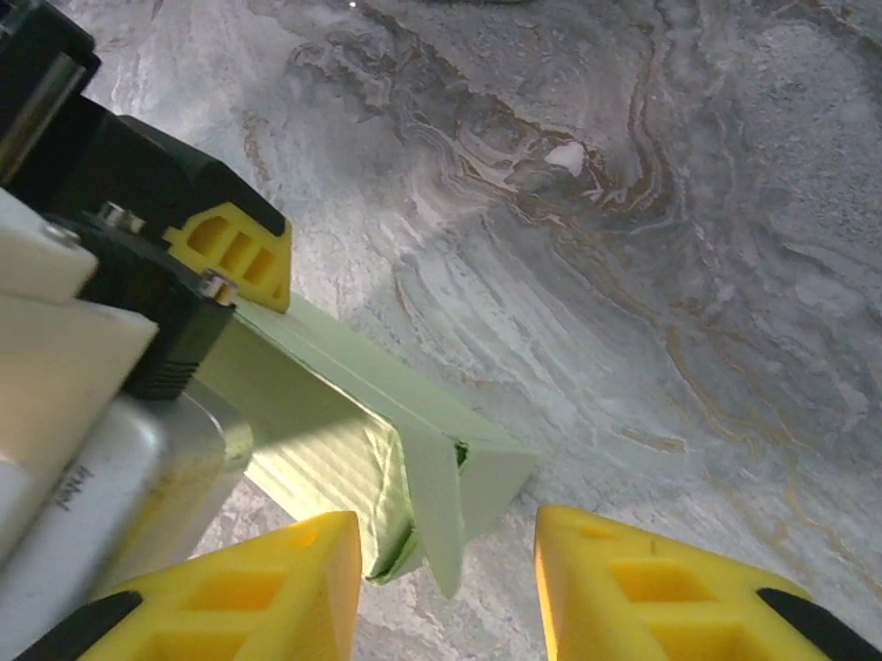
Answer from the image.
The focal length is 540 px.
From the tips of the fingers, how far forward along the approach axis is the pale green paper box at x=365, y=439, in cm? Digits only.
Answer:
3.7
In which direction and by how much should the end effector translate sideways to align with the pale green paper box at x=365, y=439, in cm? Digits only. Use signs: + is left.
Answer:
+1.9
